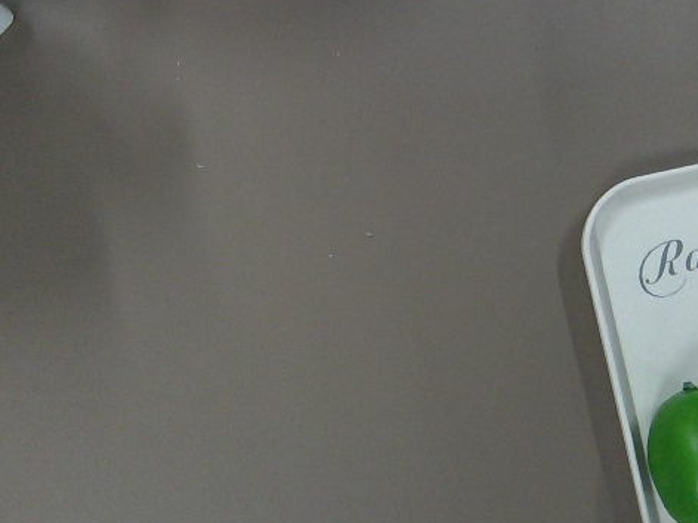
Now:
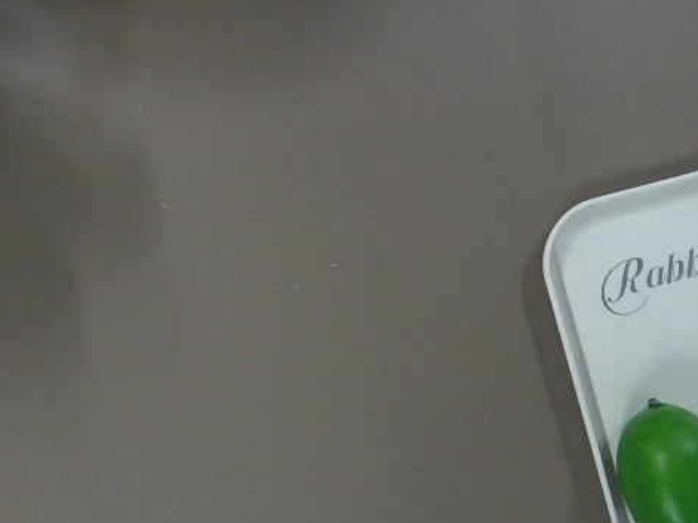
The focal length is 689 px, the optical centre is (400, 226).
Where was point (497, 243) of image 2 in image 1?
[535, 219]
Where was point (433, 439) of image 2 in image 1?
[463, 413]
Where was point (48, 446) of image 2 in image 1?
[75, 404]
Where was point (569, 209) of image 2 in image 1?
[612, 187]
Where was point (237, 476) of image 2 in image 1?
[265, 442]
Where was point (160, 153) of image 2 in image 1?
[197, 112]
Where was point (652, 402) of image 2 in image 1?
[688, 385]
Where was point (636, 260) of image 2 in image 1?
[676, 241]
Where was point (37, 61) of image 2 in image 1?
[74, 12]
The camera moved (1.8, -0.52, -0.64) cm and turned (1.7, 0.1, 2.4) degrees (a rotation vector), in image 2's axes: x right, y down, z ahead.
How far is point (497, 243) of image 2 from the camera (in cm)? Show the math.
In image 1: (535, 219)
Lens distortion: small
With the camera's turn undone = (535, 219) rotated by (-1.7, -0.1, -2.4) degrees = (534, 234)
Shift in x = 534 − 497 = 37 px
Pixels from centre = 534 − 400 = 134 px
Depth = (focal length × move right − pixels from centre × move ahead) / shift = (689 × 1.8 − 134 × (-0.64)) / 37 = (1240.2 − (-85.76)) / 37 = 1325.96 / 37 = 35.8 cm
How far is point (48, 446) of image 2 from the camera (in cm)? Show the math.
In image 1: (75, 404)
Lens distortion: small
With the camera's turn undone = (75, 404) rotated by (-1.7, -0.1, -2.4) degrees = (79, 440)
Shift in x = 79 − 48 = 31 px
Pixels from centre = 79 − 400 = -321 px
Depth = (focal length × move right − pixels from centre × move ahead) / shift = (689 × 1.8 − (-321) × (-0.64)) / 31 = (1240.2 − 205.44) / 31 = 1034.76 / 31 = 33.4 cm
